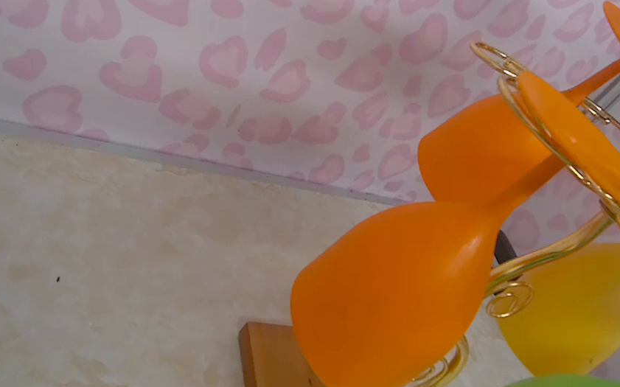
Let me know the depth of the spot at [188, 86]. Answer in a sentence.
Its depth is about 56.0cm.
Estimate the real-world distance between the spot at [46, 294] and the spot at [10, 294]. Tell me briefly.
About 2.5cm apart.
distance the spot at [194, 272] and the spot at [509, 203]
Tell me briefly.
Around 34.7cm.
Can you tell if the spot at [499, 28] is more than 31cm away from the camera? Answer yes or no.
Yes.
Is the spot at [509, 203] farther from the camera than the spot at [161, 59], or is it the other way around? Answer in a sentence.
It's the spot at [161, 59].
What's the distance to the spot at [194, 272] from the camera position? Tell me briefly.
50.2cm from the camera.
